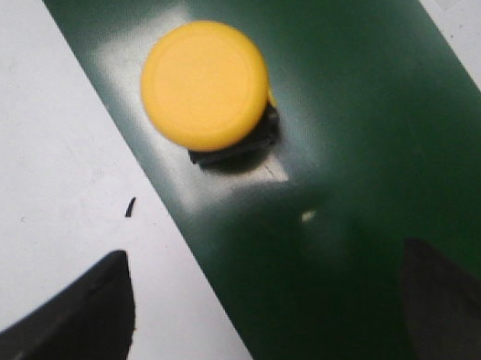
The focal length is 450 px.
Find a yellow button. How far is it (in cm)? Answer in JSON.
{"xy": [205, 85], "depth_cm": 12.7}
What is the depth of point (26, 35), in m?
0.282
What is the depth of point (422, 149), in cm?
19.9
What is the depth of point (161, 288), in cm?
26.5
